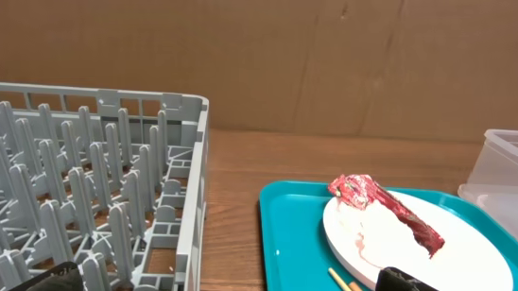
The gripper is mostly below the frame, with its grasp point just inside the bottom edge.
Query: Is 10cm more than the distance from the fingertips to the thin wooden chopstick at pixel (339, 282)? Write 1 for yes and 0 for no.
Result: 0
Query: How far to go forward till I'm level with the plate at pixel (466, 270) in cm?
Result: 17.1
Query: On which side, left or right, of the fingers is the plate at pixel (466, 270)?
Result: right
